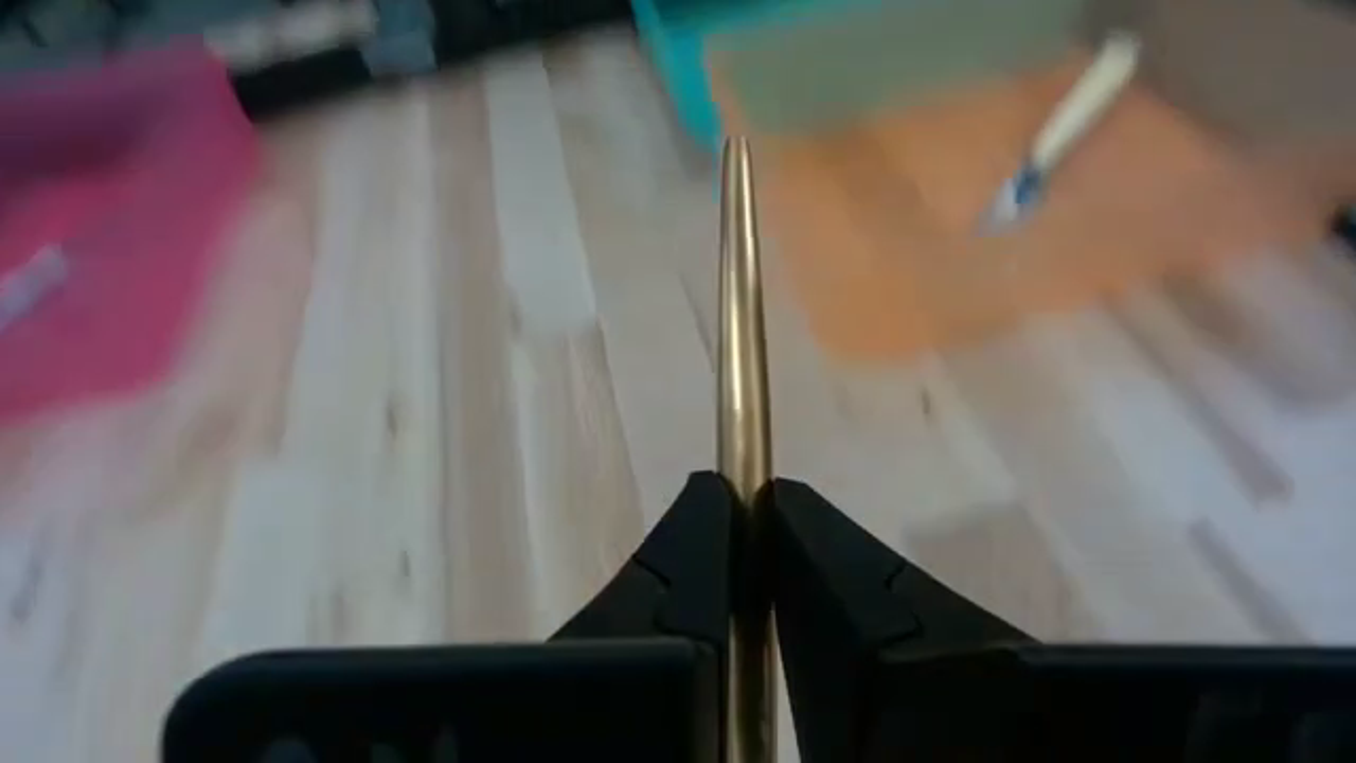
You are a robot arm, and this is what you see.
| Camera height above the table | 23.4 centimetres |
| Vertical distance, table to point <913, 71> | 2.2 centimetres |
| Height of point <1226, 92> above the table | 1.9 centimetres |
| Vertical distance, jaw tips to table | 13.5 centimetres |
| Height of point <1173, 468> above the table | 0.0 centimetres |
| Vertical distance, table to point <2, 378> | 3.1 centimetres |
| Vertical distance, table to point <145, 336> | 1.9 centimetres |
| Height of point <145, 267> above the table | 3.6 centimetres |
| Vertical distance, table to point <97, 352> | 3.2 centimetres |
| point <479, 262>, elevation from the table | 0.0 centimetres |
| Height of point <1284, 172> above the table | 3.7 centimetres |
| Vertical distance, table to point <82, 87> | 5.4 centimetres |
